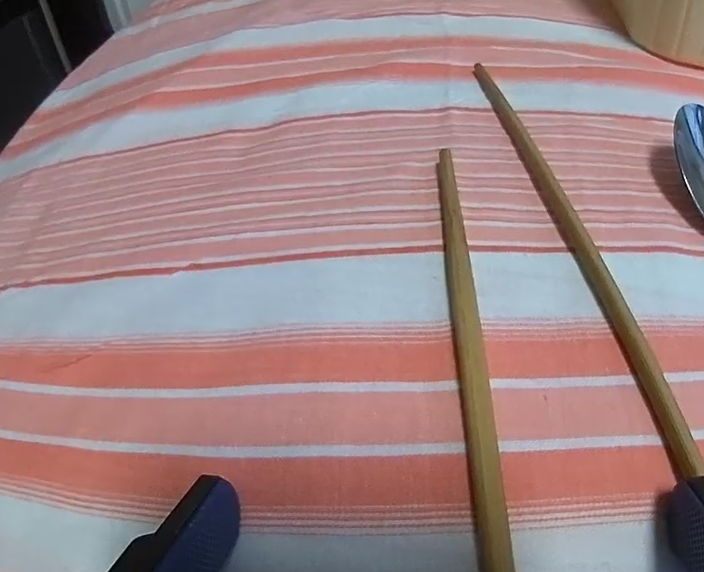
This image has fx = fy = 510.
Need the closer of the spot at (565, 286) and the spot at (362, 523) to the camera.
Answer: It looks like the spot at (362, 523) is nearer.
Is the spot at (577, 355) nearer the camera than the spot at (516, 52), or is it the reverse?
Answer: Pretty sure it's the spot at (577, 355).
Is distance camera to the spot at (363, 105) smaller than 40 cm?
Answer: yes
